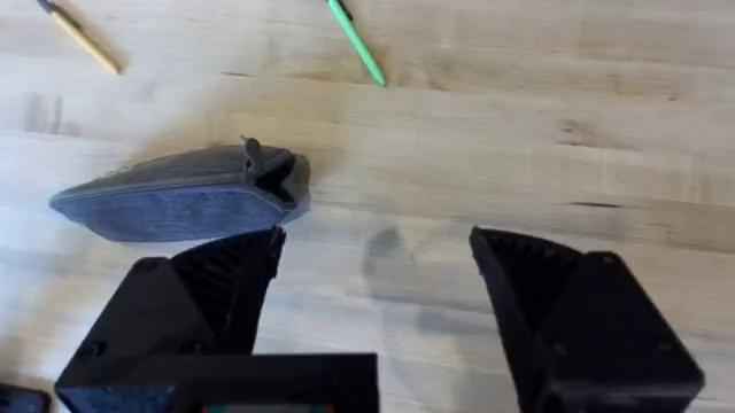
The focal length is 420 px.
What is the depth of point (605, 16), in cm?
43.9
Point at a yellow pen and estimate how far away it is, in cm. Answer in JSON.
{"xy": [60, 16], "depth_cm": 50.0}
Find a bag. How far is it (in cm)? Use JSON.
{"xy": [221, 191], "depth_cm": 38.0}
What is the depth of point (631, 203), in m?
0.423
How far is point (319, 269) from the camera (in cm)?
45.3
